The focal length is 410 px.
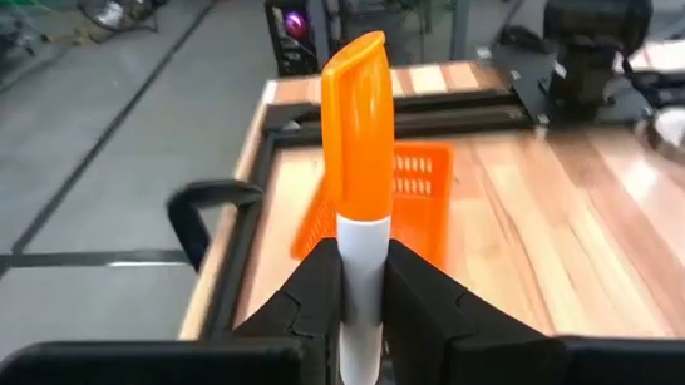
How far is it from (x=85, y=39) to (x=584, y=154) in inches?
172.76

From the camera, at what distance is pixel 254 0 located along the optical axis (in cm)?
395.1

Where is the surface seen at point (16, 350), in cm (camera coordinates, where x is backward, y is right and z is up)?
(-131.6, -110.1, -53.5)

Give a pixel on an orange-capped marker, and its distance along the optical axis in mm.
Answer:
[359, 186], 82 mm

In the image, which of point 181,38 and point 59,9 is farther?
point 59,9

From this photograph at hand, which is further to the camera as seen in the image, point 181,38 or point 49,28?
point 49,28

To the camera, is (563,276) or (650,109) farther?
(650,109)

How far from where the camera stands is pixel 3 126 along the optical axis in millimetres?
2592

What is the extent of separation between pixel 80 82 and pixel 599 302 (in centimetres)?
359.0

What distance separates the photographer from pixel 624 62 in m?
0.45

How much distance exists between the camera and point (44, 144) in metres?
2.34

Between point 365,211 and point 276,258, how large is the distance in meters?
0.30

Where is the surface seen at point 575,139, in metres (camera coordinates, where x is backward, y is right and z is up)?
(-0.457, 0.257, 0.058)

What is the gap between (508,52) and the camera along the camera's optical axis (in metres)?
0.57

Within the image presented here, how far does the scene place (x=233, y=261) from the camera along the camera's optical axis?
0.36 m

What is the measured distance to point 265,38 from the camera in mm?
3139

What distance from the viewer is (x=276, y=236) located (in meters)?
0.40

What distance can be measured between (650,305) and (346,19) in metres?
2.53
